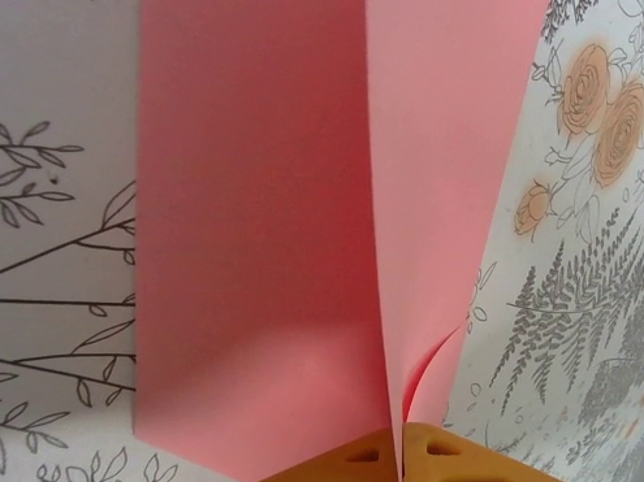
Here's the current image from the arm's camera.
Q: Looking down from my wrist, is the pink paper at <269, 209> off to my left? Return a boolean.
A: True
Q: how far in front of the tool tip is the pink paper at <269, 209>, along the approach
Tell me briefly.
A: The approach-axis offset between the TCP and the pink paper at <269, 209> is 0.017 metres.
